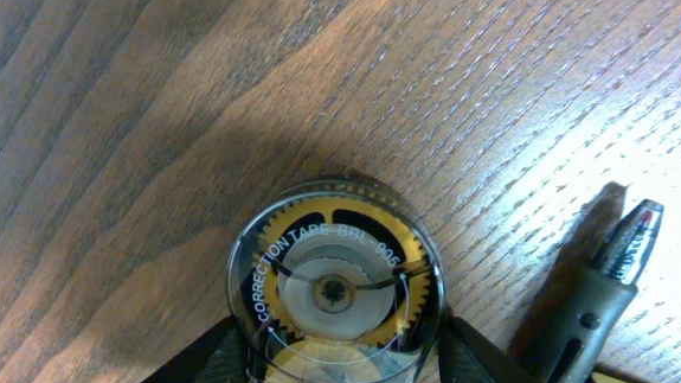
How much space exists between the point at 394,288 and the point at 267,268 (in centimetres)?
2.8

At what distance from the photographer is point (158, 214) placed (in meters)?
0.097

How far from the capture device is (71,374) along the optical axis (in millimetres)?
114

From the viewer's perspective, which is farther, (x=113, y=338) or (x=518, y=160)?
(x=113, y=338)

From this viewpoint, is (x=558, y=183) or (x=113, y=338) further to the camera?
(x=113, y=338)

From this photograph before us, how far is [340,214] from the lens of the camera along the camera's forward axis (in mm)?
79

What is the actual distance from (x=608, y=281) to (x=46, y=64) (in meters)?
0.135

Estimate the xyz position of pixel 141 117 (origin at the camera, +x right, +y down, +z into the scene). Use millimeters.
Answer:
(-47, -17, 91)

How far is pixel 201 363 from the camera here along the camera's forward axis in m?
0.069

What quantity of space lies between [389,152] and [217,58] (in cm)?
4.3

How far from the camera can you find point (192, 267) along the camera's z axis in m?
0.099

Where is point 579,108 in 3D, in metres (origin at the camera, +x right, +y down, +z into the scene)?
(0.049, -0.017, 0.079)

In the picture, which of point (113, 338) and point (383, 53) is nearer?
point (383, 53)

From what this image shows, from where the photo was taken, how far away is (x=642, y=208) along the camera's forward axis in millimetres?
77

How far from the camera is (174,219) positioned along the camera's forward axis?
97 millimetres

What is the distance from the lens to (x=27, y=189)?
0.328 ft

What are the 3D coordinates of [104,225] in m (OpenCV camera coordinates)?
(-0.062, 0.009, 0.100)

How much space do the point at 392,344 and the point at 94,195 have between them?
8.3 centimetres

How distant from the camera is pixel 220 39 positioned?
0.277ft

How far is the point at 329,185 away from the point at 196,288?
4.9 centimetres

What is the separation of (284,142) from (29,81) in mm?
65
